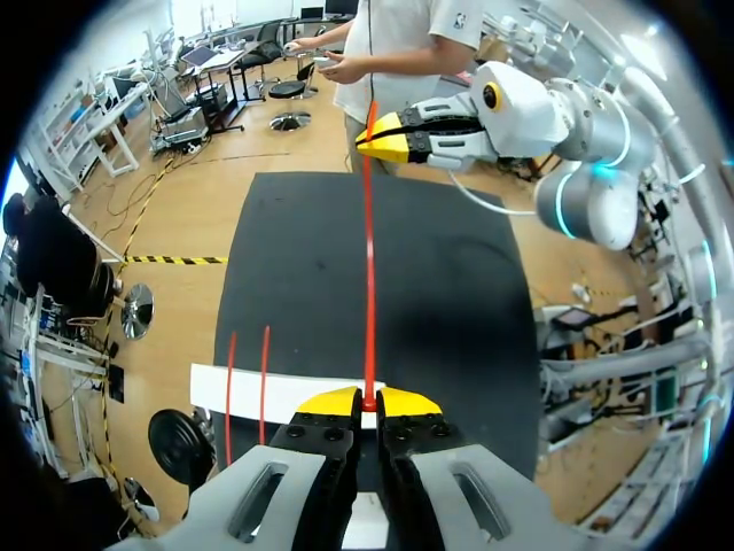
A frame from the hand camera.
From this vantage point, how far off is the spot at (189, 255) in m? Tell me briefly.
1.20 metres.
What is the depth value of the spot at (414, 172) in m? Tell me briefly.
1.69 metres from the camera.
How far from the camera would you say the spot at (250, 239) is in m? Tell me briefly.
Roughly 0.46 metres from the viewpoint.
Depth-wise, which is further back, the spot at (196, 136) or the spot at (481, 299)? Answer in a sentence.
The more distant is the spot at (196, 136).
